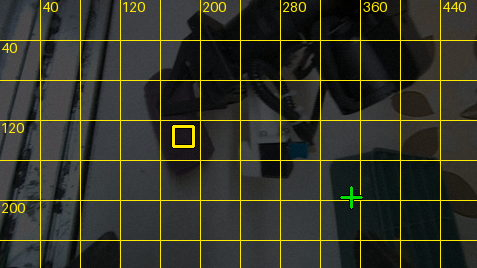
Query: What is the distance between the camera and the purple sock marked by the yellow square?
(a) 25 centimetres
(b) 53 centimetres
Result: (a) 25 centimetres
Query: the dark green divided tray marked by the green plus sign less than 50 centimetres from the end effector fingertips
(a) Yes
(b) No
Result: (a) Yes
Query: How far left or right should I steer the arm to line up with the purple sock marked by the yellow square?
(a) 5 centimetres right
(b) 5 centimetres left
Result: (b) 5 centimetres left
